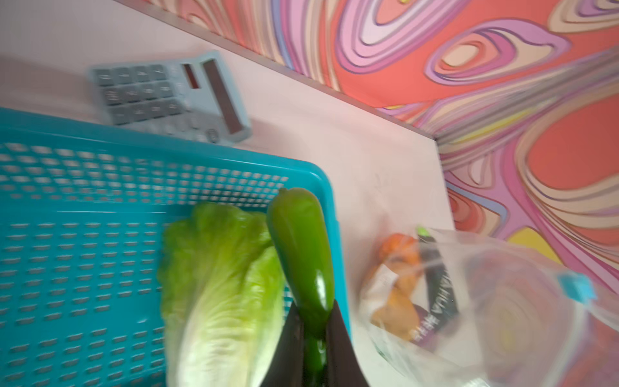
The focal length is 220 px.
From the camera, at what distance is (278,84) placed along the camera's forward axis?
1.269 feet

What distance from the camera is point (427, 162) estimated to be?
623 mm

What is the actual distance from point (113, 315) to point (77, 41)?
281 mm

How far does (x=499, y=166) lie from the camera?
1.947 ft

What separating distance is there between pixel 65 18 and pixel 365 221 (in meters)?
0.484

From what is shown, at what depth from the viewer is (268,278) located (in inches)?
7.68

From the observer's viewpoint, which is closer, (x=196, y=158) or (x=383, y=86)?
(x=196, y=158)

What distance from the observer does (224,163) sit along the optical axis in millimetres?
201

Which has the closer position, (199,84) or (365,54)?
(199,84)

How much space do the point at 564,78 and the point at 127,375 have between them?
0.903 metres

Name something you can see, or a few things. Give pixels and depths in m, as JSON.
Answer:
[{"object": "green cucumber", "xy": [300, 247], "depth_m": 0.076}, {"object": "teal basket", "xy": [84, 140], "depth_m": 0.149}, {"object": "napa cabbage", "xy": [221, 268], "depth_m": 0.190}]

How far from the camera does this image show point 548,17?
0.382 meters

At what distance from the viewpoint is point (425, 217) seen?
542 mm

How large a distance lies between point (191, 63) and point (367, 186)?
13.91 inches

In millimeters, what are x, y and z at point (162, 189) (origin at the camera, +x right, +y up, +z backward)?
(-149, 0, -217)

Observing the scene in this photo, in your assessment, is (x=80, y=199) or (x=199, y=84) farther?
(x=199, y=84)

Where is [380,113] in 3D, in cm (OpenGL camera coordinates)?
(18.2, 19.0, -57.1)

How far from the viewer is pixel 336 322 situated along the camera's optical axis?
74 millimetres
